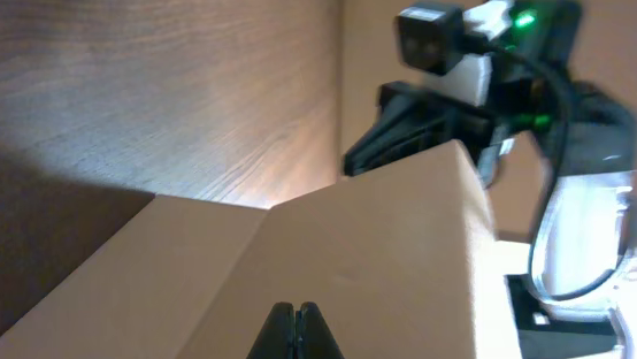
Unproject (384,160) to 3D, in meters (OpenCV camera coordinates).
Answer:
(0.045, -0.013, 0.260)

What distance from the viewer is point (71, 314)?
7.46 inches

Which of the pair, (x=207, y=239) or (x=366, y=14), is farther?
(x=366, y=14)

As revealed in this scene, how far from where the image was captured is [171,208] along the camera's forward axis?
27.1 cm

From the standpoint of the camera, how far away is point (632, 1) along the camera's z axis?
71.3 centimetres

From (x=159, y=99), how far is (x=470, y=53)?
8.96 inches

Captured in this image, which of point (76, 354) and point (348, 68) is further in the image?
point (348, 68)

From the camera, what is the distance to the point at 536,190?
2.900 ft

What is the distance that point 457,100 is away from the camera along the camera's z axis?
27.9 cm

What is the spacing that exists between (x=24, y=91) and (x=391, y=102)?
0.231m

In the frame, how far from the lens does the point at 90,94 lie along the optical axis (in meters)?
0.223

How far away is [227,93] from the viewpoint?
0.385m

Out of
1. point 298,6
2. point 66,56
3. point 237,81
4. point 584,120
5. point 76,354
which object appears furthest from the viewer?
point 298,6

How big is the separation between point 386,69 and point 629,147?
0.659 meters

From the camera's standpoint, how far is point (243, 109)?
0.424 m

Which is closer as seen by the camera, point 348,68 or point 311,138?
point 311,138

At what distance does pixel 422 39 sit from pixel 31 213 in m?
0.263

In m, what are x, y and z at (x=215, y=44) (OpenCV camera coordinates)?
(-0.098, -0.128, 0.353)

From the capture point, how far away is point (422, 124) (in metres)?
0.264

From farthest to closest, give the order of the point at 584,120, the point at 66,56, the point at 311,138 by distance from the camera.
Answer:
the point at 311,138, the point at 584,120, the point at 66,56

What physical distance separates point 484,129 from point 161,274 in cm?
23.2

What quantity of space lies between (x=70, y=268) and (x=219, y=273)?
0.102 m

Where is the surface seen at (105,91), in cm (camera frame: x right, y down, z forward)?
(-13.7, -5.6, 23.3)
